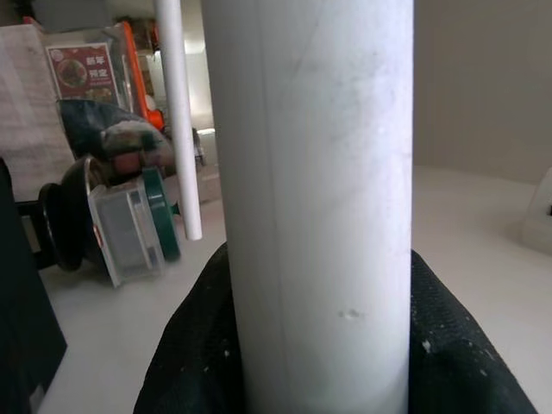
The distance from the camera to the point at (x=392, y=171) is 55 mm.
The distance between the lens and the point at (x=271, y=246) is 55 mm.
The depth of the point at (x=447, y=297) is 65 mm.
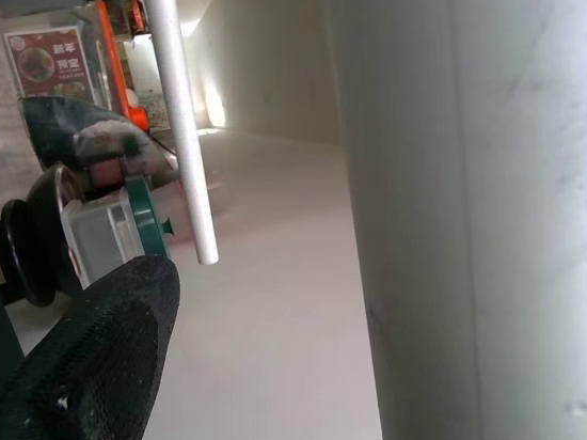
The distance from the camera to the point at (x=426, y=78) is 69 mm.
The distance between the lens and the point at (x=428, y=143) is 69 mm.
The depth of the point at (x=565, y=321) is 65 mm.
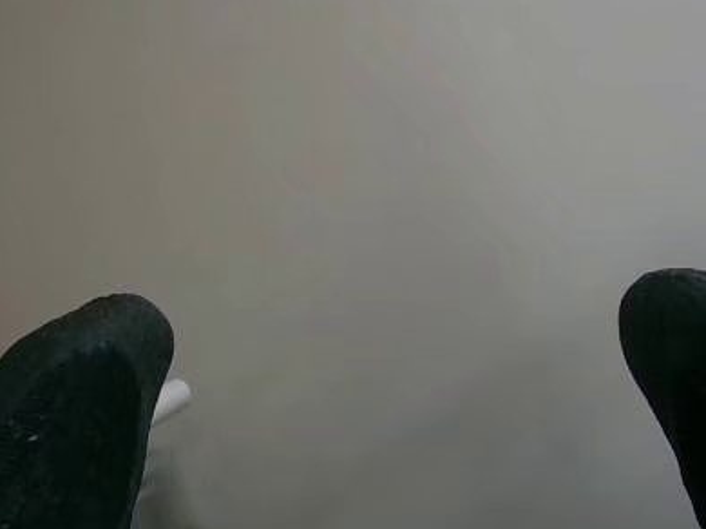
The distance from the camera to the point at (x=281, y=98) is 804 mm.
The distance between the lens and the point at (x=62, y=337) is 79 mm.
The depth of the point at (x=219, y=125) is 839 mm.
